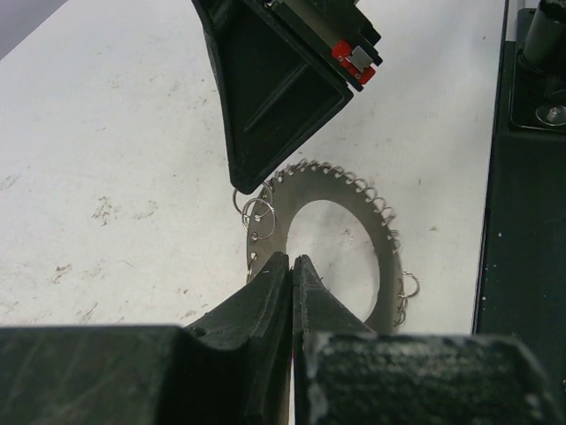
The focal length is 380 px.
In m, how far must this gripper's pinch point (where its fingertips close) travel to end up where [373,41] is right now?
0.095

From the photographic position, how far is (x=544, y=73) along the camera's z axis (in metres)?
0.358

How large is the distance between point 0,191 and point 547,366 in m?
0.541

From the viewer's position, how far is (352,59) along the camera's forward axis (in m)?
0.153

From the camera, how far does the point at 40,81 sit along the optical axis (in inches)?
21.94

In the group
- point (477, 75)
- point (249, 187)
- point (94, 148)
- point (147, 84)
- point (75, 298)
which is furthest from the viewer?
point (147, 84)

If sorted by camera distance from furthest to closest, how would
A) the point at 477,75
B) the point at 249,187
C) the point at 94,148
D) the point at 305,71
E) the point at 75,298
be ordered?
the point at 94,148 > the point at 477,75 > the point at 75,298 > the point at 249,187 > the point at 305,71

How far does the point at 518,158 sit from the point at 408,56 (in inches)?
7.18

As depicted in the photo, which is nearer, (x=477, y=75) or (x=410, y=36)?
(x=477, y=75)

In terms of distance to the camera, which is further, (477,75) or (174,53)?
(174,53)

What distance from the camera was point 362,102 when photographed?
40.9 cm

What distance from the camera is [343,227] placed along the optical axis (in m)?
0.327

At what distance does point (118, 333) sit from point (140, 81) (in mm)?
536

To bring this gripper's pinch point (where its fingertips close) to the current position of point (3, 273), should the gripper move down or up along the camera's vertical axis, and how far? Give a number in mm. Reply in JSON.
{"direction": "down", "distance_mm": 39}

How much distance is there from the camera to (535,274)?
0.890 ft

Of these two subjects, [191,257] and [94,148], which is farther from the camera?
[94,148]

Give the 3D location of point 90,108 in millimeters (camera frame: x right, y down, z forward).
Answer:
(-242, -131, 496)

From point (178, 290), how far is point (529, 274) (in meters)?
0.277

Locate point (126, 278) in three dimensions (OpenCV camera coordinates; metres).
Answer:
(-0.136, 0.058, 0.342)

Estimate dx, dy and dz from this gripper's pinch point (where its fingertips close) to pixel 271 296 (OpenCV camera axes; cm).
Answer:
(-0.7, 0.3, -5.1)

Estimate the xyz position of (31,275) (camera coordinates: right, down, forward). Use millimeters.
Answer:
(-232, 59, 364)

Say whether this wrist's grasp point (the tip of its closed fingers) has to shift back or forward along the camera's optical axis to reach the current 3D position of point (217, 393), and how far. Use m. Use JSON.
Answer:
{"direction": "back", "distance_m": 0.098}

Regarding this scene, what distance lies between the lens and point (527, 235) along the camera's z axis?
11.38 inches

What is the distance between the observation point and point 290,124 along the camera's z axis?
0.605 feet

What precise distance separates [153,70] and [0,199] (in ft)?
0.778

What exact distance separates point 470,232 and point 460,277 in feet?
0.137

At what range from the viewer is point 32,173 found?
44.7 cm
